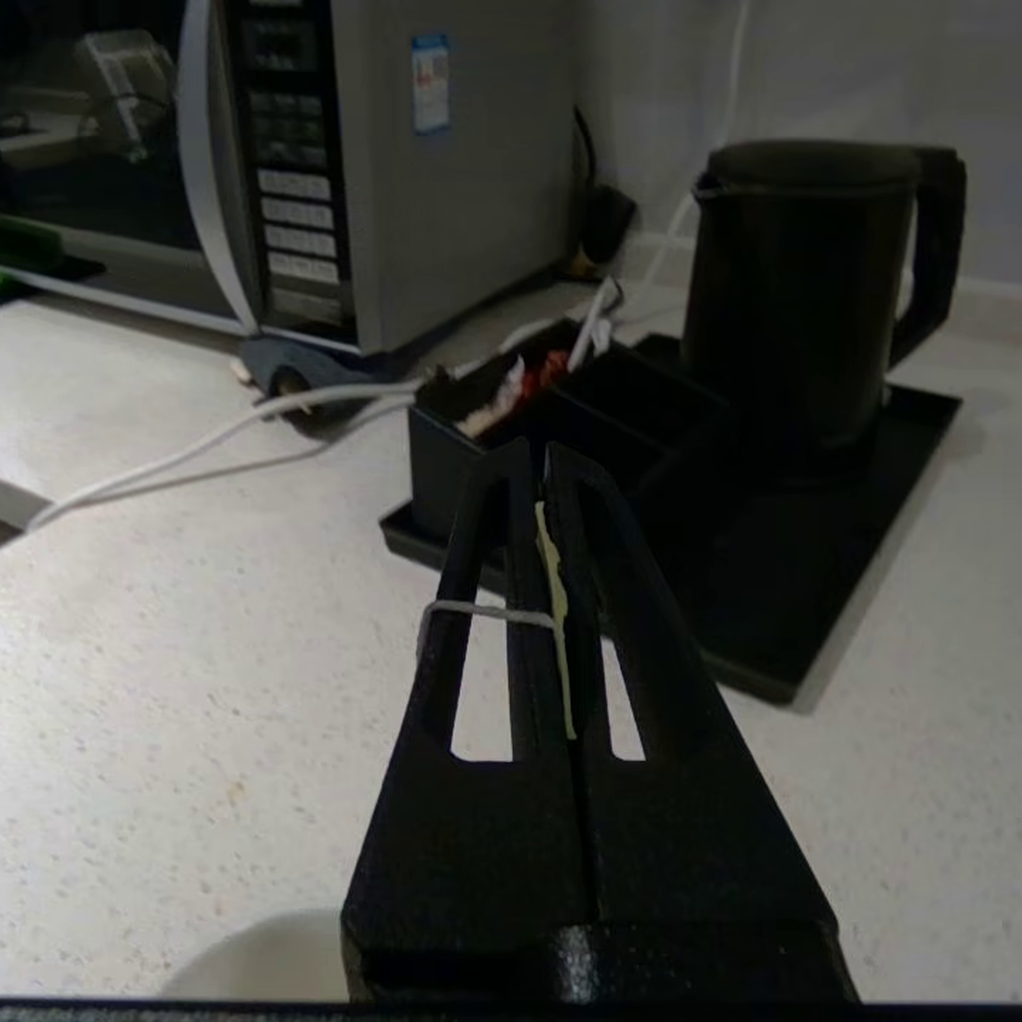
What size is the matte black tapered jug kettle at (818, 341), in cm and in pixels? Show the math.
Real size: about 19.6 cm
Opposite edges: (807, 479), (834, 143)
Size in the image = sqrt((834 - 807)^2 + (479 - 143)^2) = 337 px
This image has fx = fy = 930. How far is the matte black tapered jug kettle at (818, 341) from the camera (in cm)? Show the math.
Depth = focal length * real size / size in the image = 930 * 19.6 / 337 = 54.1 cm
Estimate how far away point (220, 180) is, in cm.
64.8
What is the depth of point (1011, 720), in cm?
41.1
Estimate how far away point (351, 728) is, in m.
0.411
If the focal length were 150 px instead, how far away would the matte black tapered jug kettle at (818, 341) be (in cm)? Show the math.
Depth = focal length * real size / size in the image = 150 * 19.6 / 337 = 8.7 cm
